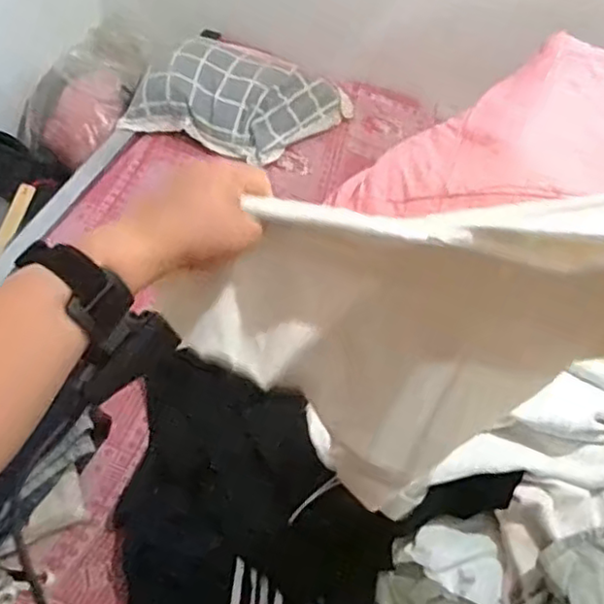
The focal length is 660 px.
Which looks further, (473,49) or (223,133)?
(473,49)

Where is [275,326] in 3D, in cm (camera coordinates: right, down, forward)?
(-2.0, 2.0, 50.8)

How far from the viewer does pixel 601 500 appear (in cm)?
77.6

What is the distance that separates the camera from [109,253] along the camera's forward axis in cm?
39.0

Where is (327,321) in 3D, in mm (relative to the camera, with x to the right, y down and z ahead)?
(20, 17, 520)

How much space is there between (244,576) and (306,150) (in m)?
0.948

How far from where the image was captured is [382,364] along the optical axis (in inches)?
22.12

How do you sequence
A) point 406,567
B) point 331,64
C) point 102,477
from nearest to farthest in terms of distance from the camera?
1. point 406,567
2. point 102,477
3. point 331,64

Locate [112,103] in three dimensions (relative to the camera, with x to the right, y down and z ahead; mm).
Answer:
(-436, -452, 1551)

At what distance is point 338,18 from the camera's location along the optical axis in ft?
5.790

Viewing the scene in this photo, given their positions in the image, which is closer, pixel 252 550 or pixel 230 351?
pixel 230 351

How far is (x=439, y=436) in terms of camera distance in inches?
24.97

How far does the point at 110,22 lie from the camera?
1.794m

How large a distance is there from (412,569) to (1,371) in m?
0.606

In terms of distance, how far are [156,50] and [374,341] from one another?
1.544 m

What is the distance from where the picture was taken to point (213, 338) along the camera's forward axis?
0.485m

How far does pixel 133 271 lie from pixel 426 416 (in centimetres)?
33.2

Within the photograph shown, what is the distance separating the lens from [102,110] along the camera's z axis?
155.0 cm

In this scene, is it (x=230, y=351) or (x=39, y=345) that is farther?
(x=230, y=351)

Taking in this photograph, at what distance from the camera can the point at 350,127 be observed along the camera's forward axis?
1528 millimetres

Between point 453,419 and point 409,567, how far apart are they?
0.267 meters

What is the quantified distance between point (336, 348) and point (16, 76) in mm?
1444

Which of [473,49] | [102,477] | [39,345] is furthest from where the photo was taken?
[473,49]
